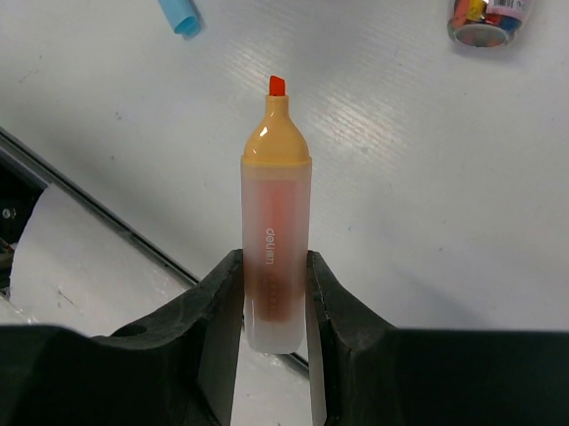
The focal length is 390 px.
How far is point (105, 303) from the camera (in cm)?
37.1
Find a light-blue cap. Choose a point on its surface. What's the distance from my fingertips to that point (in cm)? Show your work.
Where the fingertips would meet: pixel (274, 260), depth ≈ 14.9 cm
Light-blue cap: pixel (175, 2), depth ≈ 32.1 cm
Forward = object depth - fingertip depth = 32.1 - 14.9 = 17.2 cm
Right of the fingertips ≈ -9.0 cm
Down from the fingertips ≈ -19.3 cm
Total distance = √(forward² + right² + down²) = √(17.2² + (-9.0)² + (-19.3)²) = 27.4 cm
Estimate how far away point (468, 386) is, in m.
0.03
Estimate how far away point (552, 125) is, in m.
0.26
